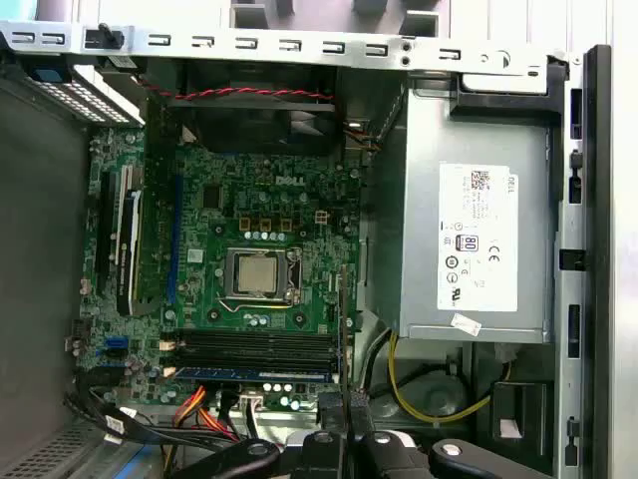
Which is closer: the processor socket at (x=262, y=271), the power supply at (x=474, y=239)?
The power supply.
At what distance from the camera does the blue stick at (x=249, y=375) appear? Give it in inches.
13 in.
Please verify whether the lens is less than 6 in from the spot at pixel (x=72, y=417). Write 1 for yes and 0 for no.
0
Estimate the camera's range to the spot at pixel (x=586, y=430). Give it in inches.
8 in.
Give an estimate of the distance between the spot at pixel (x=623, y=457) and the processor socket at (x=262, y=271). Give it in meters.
0.26 m.
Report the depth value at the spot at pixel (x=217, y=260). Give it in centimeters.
35 cm.
